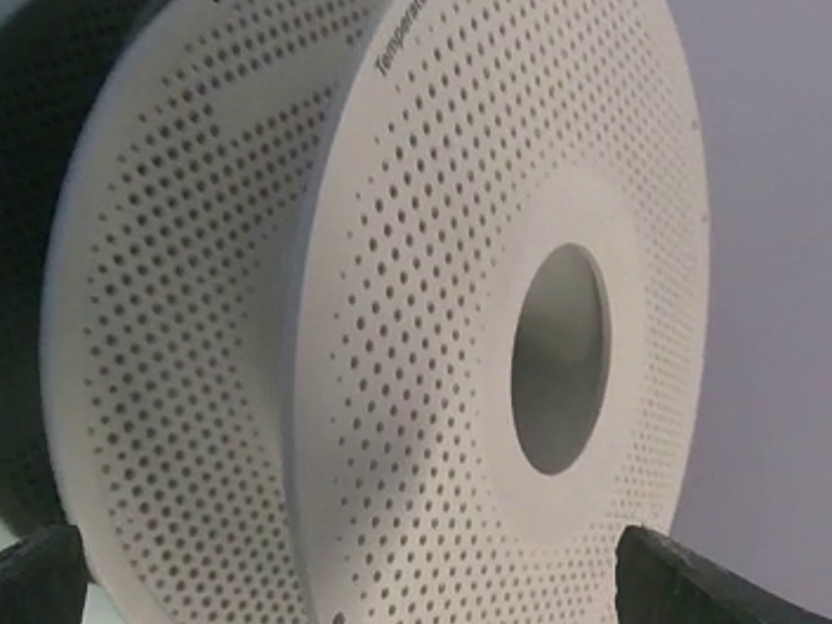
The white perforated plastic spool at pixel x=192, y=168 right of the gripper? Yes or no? No.
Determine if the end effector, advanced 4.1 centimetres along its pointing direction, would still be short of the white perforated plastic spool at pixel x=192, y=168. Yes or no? Yes.
